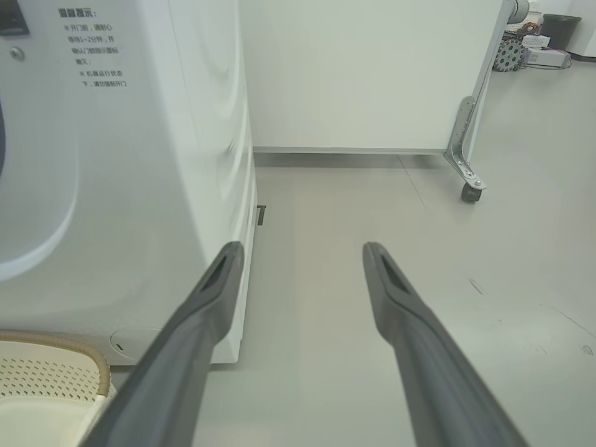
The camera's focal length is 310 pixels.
What's the z-distance of the white washing machine at (99, 187) from the camera, in inches? Leave out the unit.
Answer:
9.4
Which is the closer of the two, the dark bin at (559, 28) or the white wheeled partition at (468, 143)?
Answer:
white wheeled partition
Which one is closer up, the point at (539, 110) or the point at (382, 416)?
Answer:
point at (382, 416)
How much more depth does the point at (545, 321) have than the point at (40, 176), in inches? Leave out the unit.
Answer:
11.0
